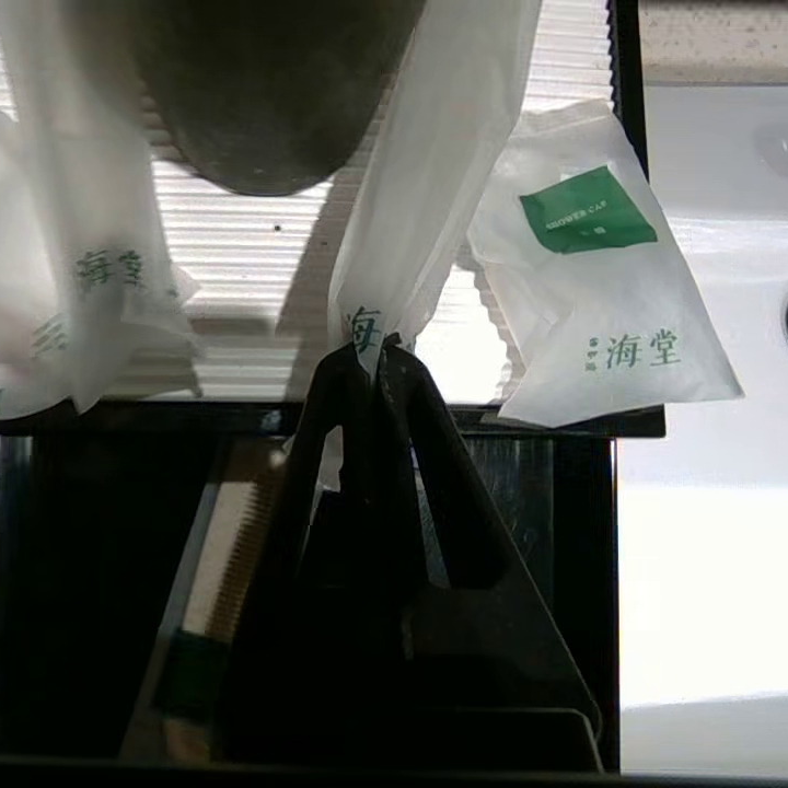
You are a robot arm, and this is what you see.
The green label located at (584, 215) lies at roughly 19.1 centimetres from the camera.
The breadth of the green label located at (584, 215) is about 2.7 centimetres.
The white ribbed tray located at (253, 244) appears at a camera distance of 19.8 centimetres.
